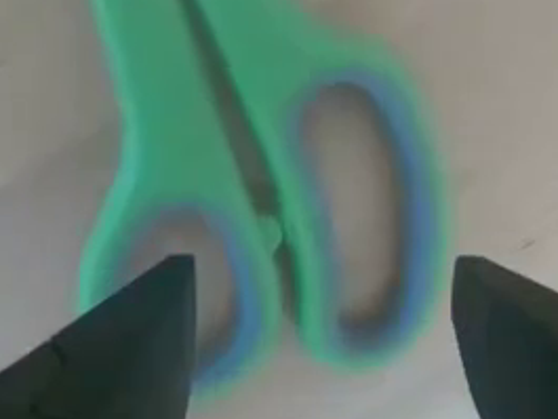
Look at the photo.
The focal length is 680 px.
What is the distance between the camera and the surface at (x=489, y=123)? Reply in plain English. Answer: About 13.3 cm.
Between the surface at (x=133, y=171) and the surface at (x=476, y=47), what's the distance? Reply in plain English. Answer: Close to 6.5 cm.
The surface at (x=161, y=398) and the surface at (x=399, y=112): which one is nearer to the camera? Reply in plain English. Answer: The surface at (x=161, y=398), I think.
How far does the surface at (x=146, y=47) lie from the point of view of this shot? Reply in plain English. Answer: Depth: 10.6 cm.
